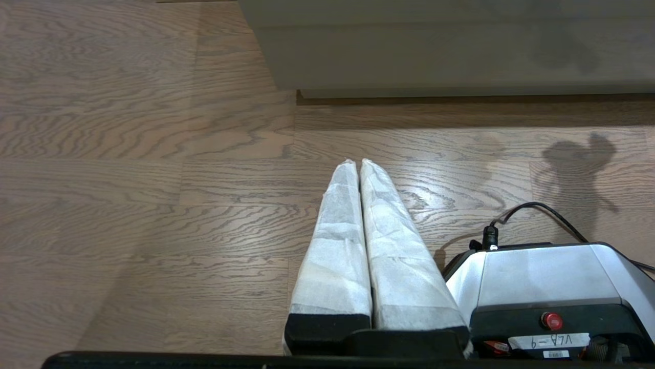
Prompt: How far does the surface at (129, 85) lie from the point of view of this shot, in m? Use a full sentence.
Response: The surface at (129, 85) appears at a camera distance of 0.969 m.

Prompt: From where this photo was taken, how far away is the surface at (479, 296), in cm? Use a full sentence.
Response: The surface at (479, 296) sits 56.4 cm from the camera.

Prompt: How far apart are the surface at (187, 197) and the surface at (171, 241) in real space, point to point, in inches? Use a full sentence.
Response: The actual distance between the surface at (187, 197) and the surface at (171, 241) is close to 4.7 in.

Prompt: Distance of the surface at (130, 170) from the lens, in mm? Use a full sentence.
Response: From the viewpoint of this photo, the surface at (130, 170) is 908 mm away.

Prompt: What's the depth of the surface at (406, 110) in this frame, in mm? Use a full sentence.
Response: The surface at (406, 110) appears at a camera distance of 910 mm.

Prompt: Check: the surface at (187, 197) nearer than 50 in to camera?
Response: yes

